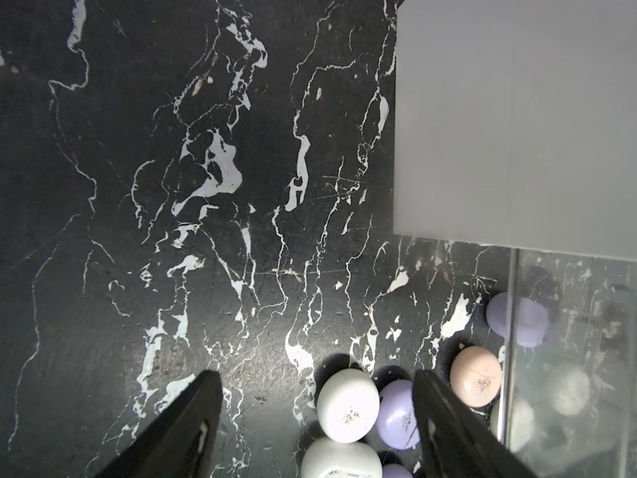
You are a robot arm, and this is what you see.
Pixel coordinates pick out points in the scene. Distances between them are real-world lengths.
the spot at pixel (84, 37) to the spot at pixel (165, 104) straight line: 5 cm
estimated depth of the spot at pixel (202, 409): 8 cm
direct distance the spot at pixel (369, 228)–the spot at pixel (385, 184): 4 cm
